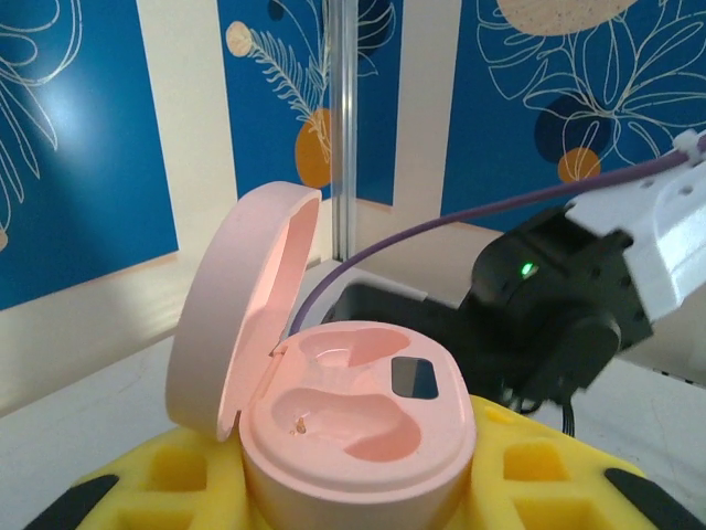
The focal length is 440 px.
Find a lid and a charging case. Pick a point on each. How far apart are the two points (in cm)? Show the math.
Lid: at (244, 292), depth ≈ 6.2 cm
Charging case: at (349, 414), depth ≈ 7.4 cm
Offset across the image ≈ 2.6 cm
Depth offset = 7.4 − 6.2 = 1.2 cm
Straight-line distance = √(offset across the image² + depth offset²) = √(2.6² + 1.2²) = 2.9 cm
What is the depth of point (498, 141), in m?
0.741
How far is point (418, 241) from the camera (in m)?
0.907
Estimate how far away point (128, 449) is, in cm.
49.2
